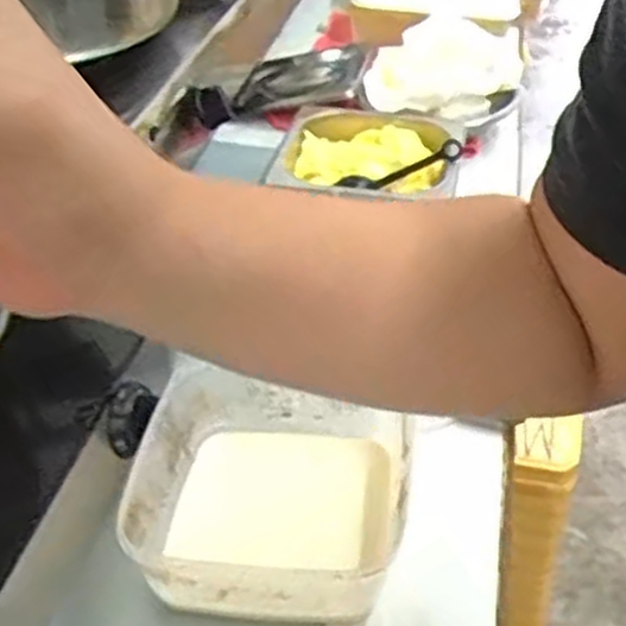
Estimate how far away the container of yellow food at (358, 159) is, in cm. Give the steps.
Opposite edges: (279, 145), (459, 161)
Real size ≈ 17.3 cm
Size in the image = √((459 − 279)² + (161 − 145)²) = 181 px
Focal length ≈ 900 px
Distance from the camera = focal length × real size / size in the image = 900 × 17.3 / 181 = 86.0 cm
